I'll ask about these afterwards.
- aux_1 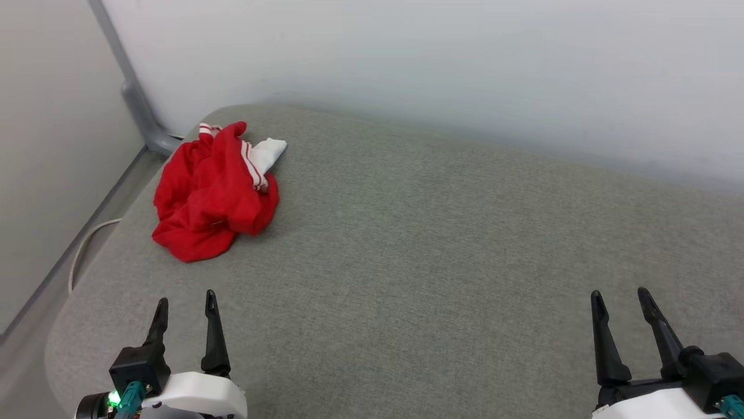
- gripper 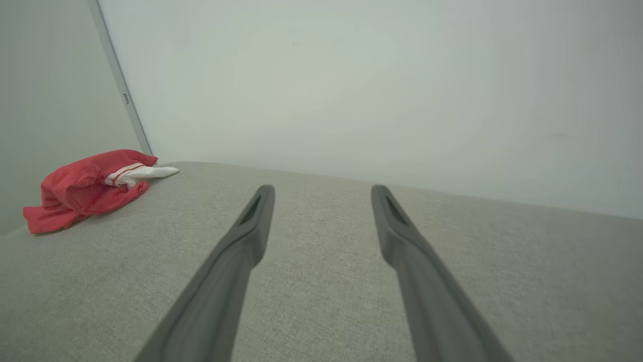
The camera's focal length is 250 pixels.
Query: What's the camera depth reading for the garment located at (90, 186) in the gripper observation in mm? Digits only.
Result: 376
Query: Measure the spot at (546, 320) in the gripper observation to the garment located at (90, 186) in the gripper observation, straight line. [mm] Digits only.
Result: 594
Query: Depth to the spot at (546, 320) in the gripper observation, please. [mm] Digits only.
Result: 196
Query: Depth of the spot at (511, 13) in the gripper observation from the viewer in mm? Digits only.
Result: 398
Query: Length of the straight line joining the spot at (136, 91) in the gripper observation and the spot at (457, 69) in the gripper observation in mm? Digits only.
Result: 1012
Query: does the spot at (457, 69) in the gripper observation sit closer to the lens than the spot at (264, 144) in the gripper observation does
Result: Yes.
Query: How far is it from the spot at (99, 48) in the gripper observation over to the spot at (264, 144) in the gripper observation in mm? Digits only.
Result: 667
